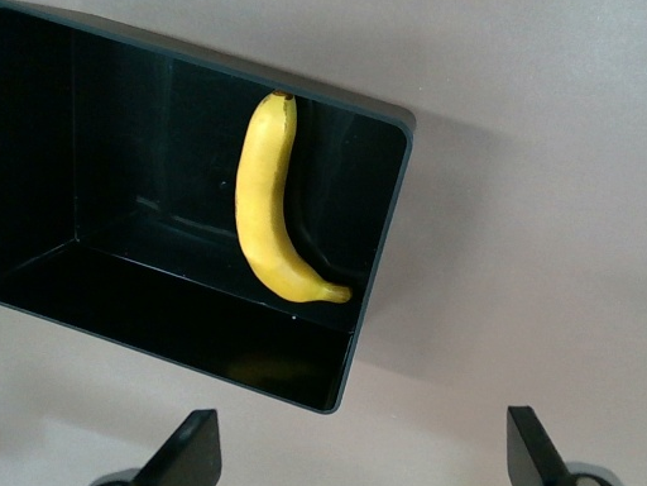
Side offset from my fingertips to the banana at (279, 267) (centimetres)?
That's 9 centimeters to the left.
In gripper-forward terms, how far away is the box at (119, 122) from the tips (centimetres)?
29 centimeters.
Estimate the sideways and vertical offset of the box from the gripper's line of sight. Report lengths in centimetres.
The move is 23 centimeters to the left and 13 centimeters up.
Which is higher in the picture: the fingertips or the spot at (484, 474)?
In the picture, the fingertips appear higher than the spot at (484, 474).
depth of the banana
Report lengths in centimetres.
Depth: 42 centimeters.
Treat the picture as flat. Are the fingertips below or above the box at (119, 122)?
The fingertips appear below the box at (119, 122) in the picture.
